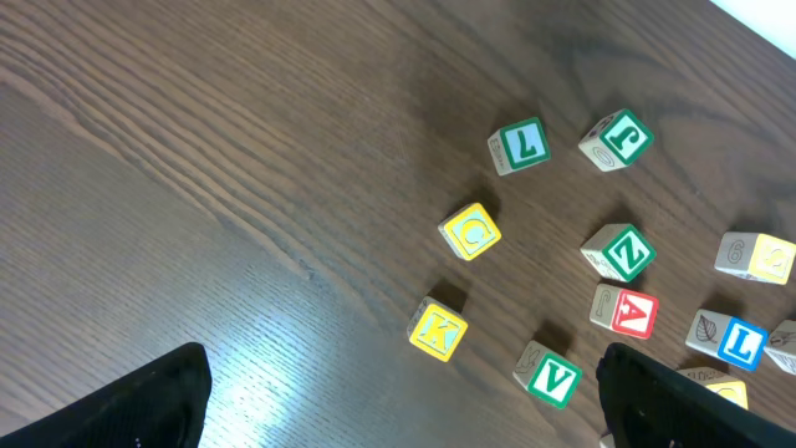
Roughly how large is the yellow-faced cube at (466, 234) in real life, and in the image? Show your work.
Physical span ≈ 3.3 cm
Opposite edges: (450, 246), (490, 218)
Span in the image = √((490 - 450)² + (246 - 218)²) = 49 px
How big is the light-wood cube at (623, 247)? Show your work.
Physical span ≈ 4.0 cm
Opposite edges: (597, 271), (640, 233)
Span in the image = √((640 - 597)² + (271 - 233)²) = 57 px
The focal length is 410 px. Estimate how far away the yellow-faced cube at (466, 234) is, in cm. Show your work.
Distance = focal length × physical span / span in the image = 410 × 3.3 / 49 = 27.6 cm
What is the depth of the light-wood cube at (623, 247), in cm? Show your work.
Distance = focal length × physical span / span in the image = 410 × 4.0 / 57 = 28.8 cm
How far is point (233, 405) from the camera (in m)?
0.291
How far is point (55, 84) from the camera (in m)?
0.289
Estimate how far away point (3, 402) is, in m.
0.281
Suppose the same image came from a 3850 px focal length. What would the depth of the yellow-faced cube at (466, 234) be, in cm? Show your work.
Distance = focal length × physical span / span in the image = 3850 × 3.3 / 49 = 259.3 cm
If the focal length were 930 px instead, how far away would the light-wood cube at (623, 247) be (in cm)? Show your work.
Distance = focal length × physical span / span in the image = 930 × 4.0 / 57 = 65.3 cm
